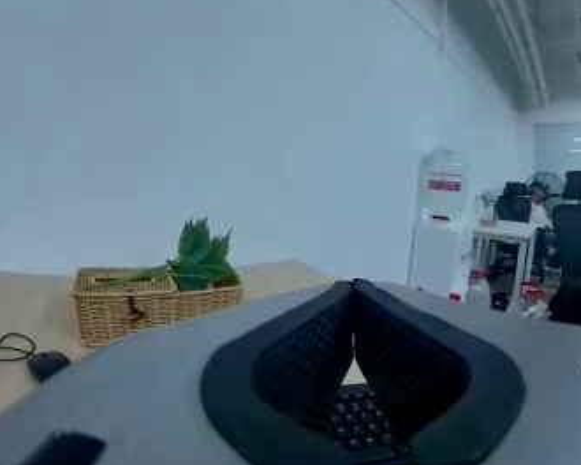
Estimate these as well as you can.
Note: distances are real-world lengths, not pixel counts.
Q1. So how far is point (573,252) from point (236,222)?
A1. 1.6 m

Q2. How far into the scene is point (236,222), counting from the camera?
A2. 0.9 m

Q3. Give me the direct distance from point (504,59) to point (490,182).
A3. 2.0 m

